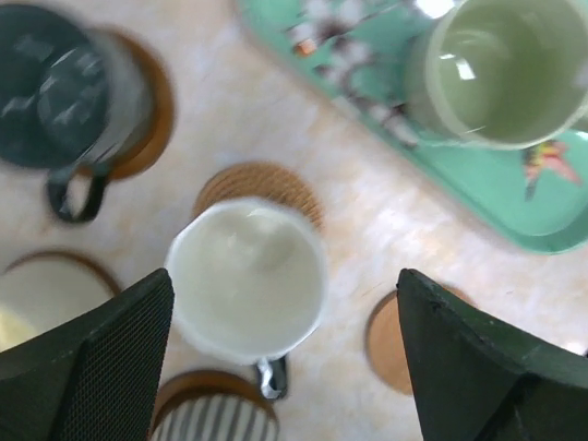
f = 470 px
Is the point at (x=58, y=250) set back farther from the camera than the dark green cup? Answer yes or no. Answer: Yes
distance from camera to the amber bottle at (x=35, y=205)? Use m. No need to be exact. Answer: No amber bottle visible
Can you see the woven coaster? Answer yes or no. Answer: Yes
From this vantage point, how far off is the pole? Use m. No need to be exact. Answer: Pole not visible
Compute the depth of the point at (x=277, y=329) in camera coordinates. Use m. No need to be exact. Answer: 0.27
